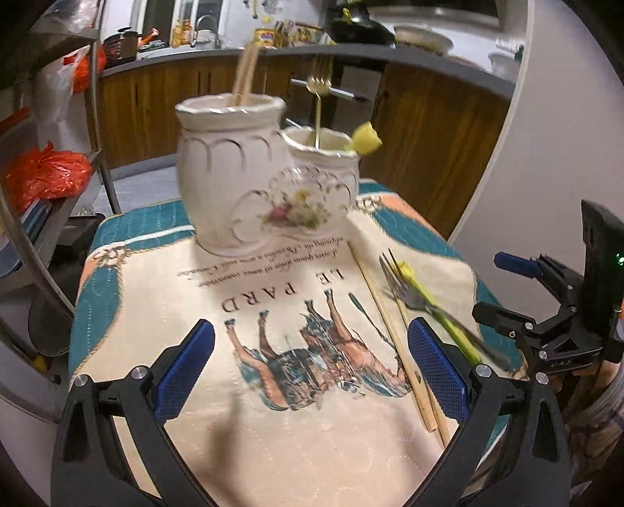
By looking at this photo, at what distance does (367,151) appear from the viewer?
0.188m

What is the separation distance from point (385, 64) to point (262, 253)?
0.670 meters

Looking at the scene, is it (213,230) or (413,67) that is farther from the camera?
(413,67)

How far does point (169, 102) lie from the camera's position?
1.044 meters

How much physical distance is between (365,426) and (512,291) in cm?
36.2

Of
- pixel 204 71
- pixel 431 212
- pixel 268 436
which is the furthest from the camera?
pixel 204 71

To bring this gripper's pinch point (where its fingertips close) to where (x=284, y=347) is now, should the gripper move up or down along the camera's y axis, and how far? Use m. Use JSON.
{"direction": "down", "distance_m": 0.029}

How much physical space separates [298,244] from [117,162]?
5.360 ft

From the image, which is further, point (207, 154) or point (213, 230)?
point (213, 230)

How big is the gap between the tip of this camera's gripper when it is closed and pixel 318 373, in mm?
49

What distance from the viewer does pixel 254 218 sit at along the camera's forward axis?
0.186 meters

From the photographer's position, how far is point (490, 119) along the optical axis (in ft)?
1.055

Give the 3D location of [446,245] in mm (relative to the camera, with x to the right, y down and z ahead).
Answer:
(185, -15, 284)

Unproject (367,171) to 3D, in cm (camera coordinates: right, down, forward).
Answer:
(18.8, -27.1, 72.1)

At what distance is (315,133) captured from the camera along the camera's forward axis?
227 millimetres

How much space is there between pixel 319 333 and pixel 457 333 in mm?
128

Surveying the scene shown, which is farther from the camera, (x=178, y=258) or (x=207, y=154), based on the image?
(x=178, y=258)

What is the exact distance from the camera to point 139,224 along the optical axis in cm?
21.7

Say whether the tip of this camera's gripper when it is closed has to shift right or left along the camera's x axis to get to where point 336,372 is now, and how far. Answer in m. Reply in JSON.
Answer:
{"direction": "right", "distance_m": 0.019}

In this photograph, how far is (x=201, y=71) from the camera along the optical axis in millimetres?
1008

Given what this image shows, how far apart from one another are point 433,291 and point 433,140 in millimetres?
440

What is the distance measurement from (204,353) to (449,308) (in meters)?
0.219

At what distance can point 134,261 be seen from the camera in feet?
0.606

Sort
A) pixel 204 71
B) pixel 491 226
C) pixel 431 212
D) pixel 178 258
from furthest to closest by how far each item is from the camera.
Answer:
pixel 204 71 → pixel 431 212 → pixel 491 226 → pixel 178 258

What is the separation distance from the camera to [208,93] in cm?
113.2

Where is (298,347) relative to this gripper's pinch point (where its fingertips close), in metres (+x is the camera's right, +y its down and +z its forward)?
(-0.007, 0.030, 0.031)

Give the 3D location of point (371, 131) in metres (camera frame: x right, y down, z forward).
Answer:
(0.053, -0.106, 0.178)
